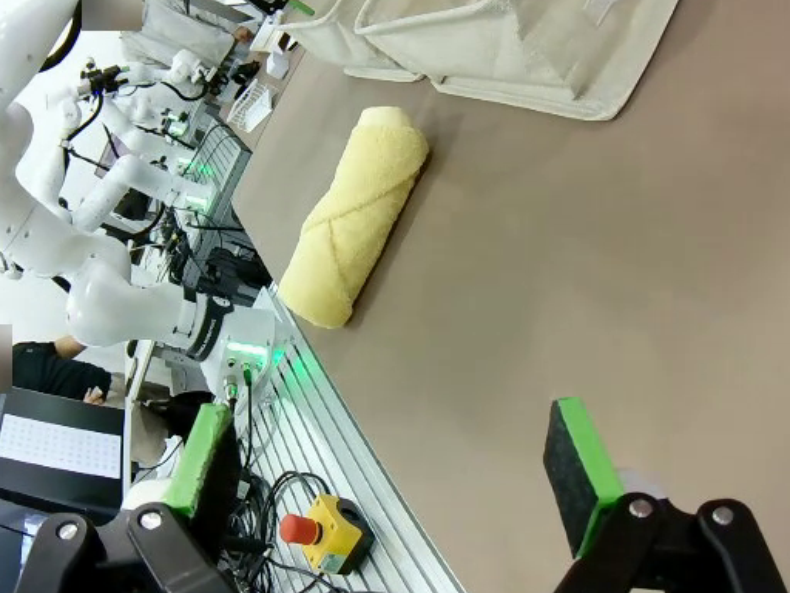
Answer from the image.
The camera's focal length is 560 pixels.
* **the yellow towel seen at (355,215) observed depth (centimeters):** 52.7
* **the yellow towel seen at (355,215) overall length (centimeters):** 22.1
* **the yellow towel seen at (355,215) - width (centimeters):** 7.6
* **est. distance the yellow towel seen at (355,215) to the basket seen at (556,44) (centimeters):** 26.0
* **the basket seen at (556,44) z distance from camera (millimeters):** 331
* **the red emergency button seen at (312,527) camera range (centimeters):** 62.3
